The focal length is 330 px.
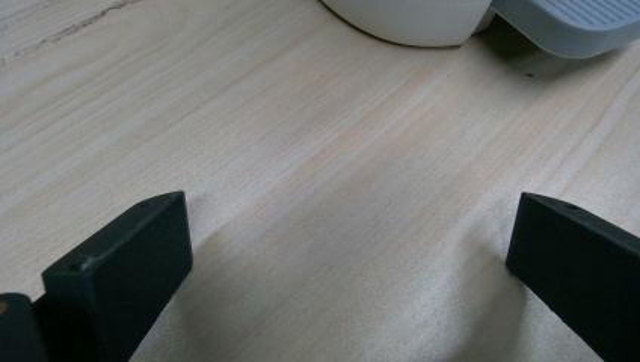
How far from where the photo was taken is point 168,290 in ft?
0.24

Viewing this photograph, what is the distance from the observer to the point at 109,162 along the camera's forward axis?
0.11 metres

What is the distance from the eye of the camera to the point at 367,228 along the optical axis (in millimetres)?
103

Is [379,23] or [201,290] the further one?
[379,23]

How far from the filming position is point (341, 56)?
136mm

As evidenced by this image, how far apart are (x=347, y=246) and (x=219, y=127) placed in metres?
0.06

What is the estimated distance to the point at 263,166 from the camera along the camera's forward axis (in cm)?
11.3

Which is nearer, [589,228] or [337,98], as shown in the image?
[589,228]

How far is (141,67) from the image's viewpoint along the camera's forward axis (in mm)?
134

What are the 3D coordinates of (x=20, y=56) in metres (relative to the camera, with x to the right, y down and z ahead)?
(-0.125, -0.052, 0.136)

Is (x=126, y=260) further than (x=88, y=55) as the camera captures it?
No

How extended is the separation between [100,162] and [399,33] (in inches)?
4.82

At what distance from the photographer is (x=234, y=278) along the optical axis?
0.315ft

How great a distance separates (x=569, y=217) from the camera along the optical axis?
68 millimetres

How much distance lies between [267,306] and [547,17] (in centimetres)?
12.5

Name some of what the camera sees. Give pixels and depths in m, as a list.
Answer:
- table (317, 151): 0.115 m

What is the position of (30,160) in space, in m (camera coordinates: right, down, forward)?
(-0.102, -0.007, 0.114)

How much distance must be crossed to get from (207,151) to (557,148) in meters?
0.12
